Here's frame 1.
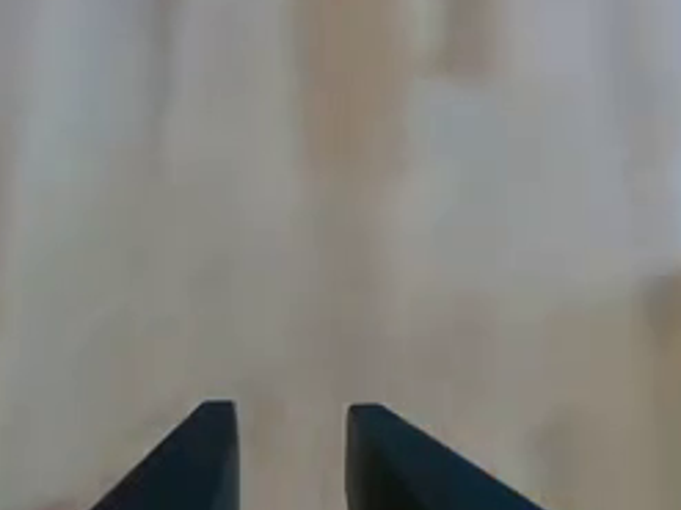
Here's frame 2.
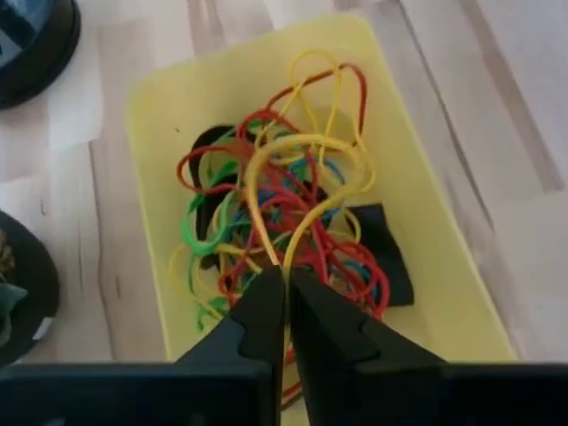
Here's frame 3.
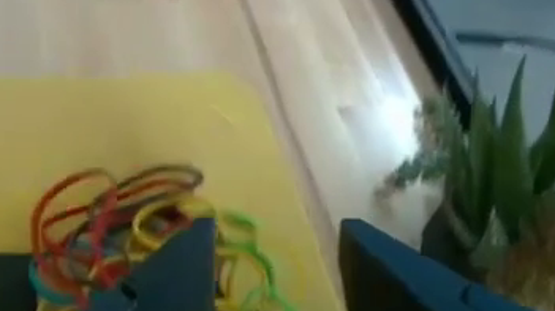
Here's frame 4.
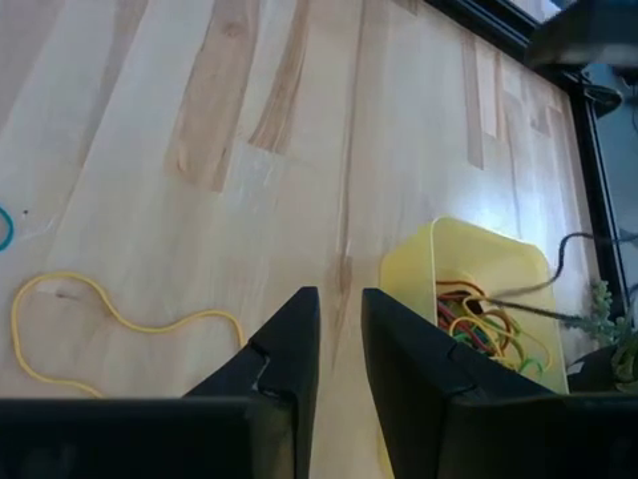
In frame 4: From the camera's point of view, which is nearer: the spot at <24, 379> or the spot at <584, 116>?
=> The spot at <24, 379>.
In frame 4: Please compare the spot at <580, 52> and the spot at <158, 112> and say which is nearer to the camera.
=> The spot at <580, 52>.
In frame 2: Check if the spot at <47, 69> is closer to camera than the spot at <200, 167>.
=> No.
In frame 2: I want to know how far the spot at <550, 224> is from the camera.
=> 21.8 cm.
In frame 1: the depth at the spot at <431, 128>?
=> 34.0 cm.
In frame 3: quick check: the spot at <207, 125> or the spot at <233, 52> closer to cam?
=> The spot at <207, 125>.
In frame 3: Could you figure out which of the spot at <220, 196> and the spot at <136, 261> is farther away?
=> The spot at <220, 196>.
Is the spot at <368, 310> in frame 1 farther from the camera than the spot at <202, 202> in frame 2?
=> Yes.
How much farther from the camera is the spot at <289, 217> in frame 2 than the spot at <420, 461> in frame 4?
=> 11.9 cm.
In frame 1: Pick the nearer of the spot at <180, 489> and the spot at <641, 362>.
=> The spot at <180, 489>.
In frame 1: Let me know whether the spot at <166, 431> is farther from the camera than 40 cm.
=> No.
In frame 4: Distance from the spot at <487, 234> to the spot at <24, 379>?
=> 30.8 cm.
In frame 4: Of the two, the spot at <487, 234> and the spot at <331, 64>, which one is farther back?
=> The spot at <331, 64>.
